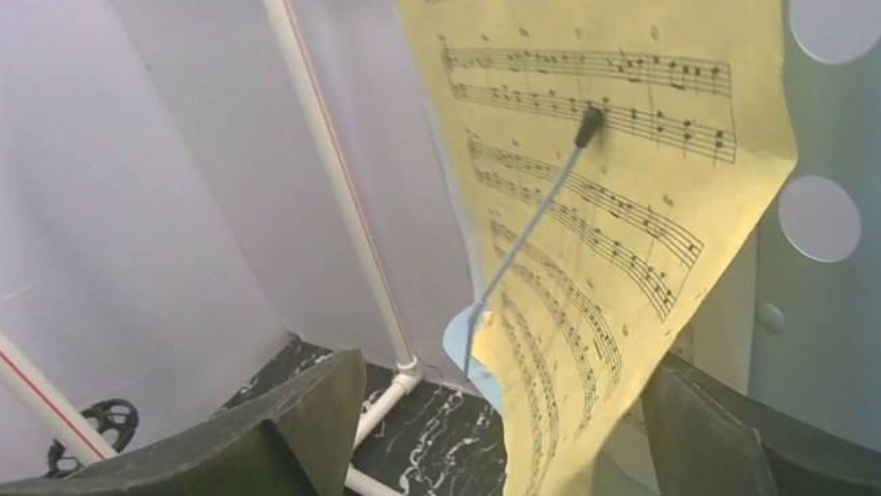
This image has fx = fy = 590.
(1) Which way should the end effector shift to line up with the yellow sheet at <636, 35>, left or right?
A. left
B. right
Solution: B. right
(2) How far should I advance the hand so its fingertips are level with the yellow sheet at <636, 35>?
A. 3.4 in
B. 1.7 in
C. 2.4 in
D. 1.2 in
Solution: C. 2.4 in
